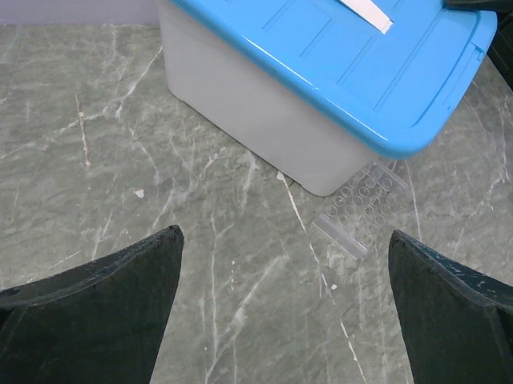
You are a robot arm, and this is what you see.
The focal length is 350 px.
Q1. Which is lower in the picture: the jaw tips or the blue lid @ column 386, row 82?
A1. the jaw tips

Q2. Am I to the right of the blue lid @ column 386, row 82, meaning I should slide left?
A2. nope

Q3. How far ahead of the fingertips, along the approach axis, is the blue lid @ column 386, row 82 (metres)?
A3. 0.211 metres

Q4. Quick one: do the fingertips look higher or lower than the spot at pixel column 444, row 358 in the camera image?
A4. higher

